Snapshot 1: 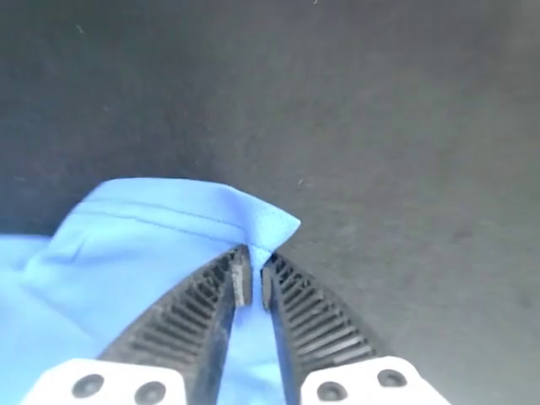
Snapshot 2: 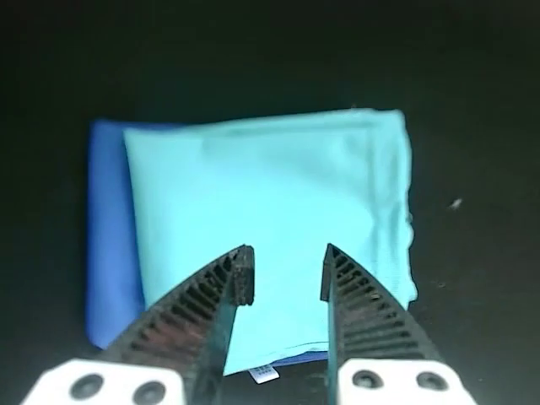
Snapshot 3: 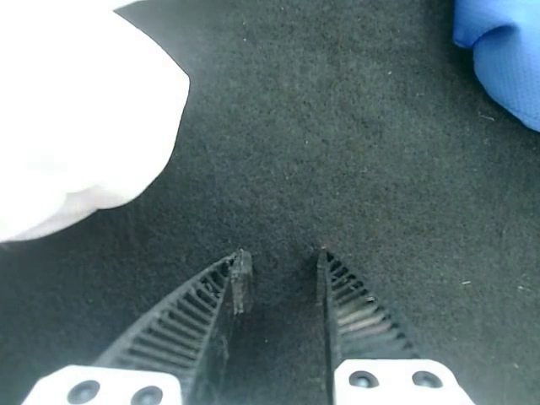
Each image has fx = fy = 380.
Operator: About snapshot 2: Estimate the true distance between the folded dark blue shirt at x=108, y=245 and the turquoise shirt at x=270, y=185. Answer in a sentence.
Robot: That's roughly 105 millimeters.
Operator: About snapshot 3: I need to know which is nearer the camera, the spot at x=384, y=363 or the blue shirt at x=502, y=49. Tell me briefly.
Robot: Going with the spot at x=384, y=363.
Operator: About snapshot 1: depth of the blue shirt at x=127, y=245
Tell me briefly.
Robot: Estimated at 164 millimeters.
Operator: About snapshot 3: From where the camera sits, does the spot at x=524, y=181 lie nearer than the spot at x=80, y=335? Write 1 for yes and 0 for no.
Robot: 0
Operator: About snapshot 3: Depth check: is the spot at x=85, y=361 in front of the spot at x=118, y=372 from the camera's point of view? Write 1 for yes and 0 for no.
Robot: 0
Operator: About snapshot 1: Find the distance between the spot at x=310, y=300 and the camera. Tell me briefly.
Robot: Approximately 103 millimeters.
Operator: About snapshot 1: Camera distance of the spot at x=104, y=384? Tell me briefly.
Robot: Close to 73 millimeters.
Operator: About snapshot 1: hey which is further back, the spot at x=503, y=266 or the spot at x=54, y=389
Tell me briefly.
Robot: Farther: the spot at x=503, y=266
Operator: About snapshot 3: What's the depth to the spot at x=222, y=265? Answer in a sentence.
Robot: The camera is 114 millimeters from the spot at x=222, y=265.
